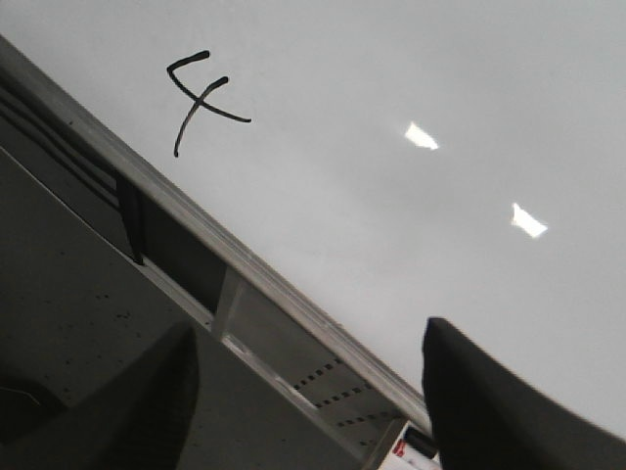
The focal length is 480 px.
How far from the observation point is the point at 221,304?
58.7 centimetres

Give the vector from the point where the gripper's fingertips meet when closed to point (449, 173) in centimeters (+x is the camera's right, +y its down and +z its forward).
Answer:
(7.8, -6.2, 16.8)

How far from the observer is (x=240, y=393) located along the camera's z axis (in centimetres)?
109.5

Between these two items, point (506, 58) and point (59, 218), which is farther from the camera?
point (59, 218)

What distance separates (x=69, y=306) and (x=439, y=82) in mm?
1070

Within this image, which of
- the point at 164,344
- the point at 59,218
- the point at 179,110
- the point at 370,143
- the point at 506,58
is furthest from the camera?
the point at 59,218

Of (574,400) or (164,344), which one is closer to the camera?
(164,344)

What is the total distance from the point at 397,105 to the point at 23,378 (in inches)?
41.75

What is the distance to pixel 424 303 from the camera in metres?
0.312

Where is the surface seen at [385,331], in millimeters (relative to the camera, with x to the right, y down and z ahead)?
(47, 73, 328)

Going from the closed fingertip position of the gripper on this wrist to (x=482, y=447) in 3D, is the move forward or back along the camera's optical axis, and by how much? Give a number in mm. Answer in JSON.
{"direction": "back", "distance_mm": 34}

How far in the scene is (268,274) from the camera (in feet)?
1.135

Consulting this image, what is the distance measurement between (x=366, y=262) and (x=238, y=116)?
13.0 cm

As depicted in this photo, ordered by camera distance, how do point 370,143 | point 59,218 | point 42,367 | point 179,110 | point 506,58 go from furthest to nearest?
point 59,218 > point 42,367 > point 179,110 > point 370,143 > point 506,58

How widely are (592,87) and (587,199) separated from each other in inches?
2.32

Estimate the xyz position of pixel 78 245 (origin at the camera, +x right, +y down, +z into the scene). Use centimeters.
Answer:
(-57.0, 4.9, 115.5)

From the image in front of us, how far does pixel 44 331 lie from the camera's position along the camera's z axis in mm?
1062

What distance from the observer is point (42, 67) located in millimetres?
359

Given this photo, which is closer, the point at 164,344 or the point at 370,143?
the point at 164,344

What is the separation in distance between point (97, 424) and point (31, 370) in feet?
3.757

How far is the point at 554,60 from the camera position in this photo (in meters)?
0.251

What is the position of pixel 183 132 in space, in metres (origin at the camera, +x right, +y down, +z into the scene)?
(-0.094, -0.065, 0.338)

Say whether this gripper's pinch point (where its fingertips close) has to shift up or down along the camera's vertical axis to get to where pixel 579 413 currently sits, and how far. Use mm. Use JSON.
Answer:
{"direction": "down", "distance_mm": 85}

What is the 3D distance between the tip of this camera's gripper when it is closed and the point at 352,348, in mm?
228

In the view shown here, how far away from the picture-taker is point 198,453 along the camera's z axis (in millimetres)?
1025

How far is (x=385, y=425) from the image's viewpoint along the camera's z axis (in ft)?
1.661

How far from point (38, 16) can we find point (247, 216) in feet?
0.693
